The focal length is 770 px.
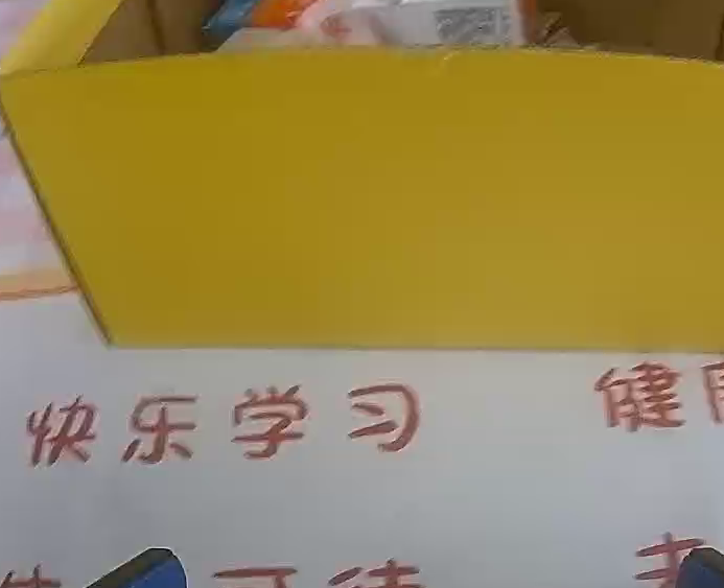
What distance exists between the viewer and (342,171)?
0.685 ft

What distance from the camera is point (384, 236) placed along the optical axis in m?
0.227

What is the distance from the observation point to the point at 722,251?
0.719 ft

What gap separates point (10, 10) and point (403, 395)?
0.425 m

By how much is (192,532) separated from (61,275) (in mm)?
134

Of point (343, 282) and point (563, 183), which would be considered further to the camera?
point (343, 282)

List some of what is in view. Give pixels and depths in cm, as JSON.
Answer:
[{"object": "yellow cardboard box", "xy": [443, 198], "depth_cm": 21.4}, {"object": "table", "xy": [485, 470], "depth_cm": 23.6}]

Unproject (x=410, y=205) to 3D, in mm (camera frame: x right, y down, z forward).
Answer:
(13, -25, 217)

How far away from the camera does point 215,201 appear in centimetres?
22.0

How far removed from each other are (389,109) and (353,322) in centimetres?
8.7

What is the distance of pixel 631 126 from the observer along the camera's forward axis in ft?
0.620

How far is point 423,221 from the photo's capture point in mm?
221

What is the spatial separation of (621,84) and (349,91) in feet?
0.218

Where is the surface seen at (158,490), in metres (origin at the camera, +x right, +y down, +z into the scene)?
(-0.066, 0.062, 0.240)

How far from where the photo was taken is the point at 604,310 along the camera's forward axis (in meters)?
0.245

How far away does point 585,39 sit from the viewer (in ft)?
1.270

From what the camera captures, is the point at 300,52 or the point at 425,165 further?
the point at 425,165

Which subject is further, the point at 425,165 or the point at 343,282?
the point at 343,282
